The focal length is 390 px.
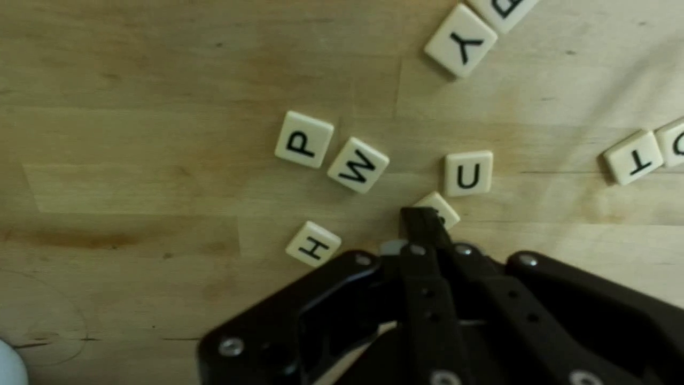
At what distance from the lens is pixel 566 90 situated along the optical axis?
5.91 inches

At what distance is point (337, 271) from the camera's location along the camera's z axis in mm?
114

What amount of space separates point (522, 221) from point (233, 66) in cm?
14.0

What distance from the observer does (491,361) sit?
3.30 inches

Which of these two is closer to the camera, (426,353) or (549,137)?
(426,353)

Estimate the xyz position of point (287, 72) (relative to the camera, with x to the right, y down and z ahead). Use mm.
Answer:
(-21, -44, 141)

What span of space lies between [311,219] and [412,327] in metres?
0.096

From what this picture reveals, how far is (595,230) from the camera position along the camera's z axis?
0.185 metres

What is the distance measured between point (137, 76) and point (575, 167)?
0.581 ft

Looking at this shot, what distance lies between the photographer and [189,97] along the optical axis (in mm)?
144

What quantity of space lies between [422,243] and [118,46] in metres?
0.124

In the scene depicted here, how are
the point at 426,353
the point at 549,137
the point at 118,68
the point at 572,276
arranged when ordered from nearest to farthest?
1. the point at 426,353
2. the point at 572,276
3. the point at 118,68
4. the point at 549,137

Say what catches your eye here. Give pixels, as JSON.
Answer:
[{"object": "tile", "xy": [445, 210]}]

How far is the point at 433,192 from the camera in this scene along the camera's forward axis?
0.170 meters

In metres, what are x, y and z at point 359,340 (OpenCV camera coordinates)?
(0.005, 0.045, 0.120)

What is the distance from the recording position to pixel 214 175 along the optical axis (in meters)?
0.161

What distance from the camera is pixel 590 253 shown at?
0.192 meters
